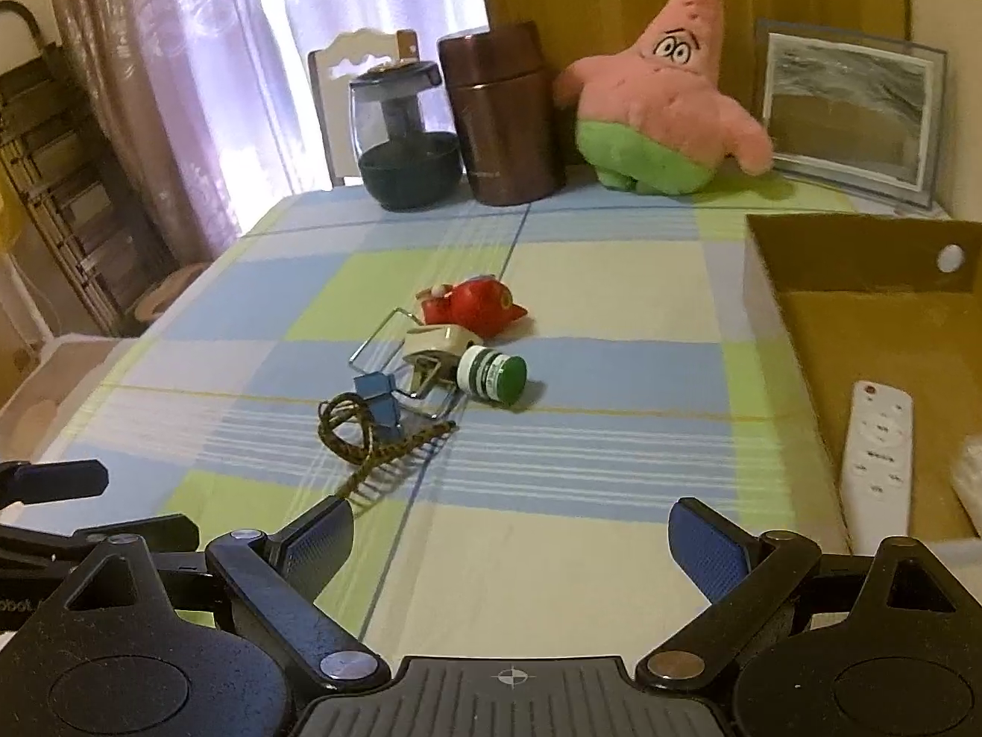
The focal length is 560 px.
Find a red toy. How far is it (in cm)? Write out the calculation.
Pixel: (482, 303)
Edge pixels: (424, 321), (512, 301)
Apparent span = √((512 − 424)² + (321 − 301)²) = 90 px
Real span ≈ 6.5 cm
Depth = focal length × real span / apparent span = 560 × 6.5 / 90 = 40.4 cm
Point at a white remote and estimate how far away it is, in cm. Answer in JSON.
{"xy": [875, 472], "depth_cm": 22.7}
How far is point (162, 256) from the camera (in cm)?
197.7
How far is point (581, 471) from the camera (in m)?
0.295
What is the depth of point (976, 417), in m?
0.252
